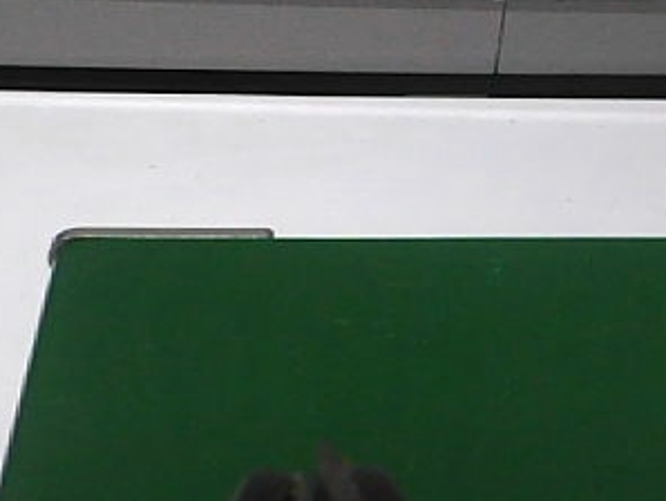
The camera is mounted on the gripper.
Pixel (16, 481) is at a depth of thirty-two centimetres.
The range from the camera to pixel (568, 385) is thirty-five centimetres.
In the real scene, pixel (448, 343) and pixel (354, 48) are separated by twenty-five centimetres, point to point.
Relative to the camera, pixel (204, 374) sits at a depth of thirty-five centimetres.
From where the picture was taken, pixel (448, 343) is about thirty-six centimetres away.
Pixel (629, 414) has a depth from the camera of thirty-four centimetres.
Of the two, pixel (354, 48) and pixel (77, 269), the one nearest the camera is pixel (77, 269).
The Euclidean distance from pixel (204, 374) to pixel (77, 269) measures seven centimetres.
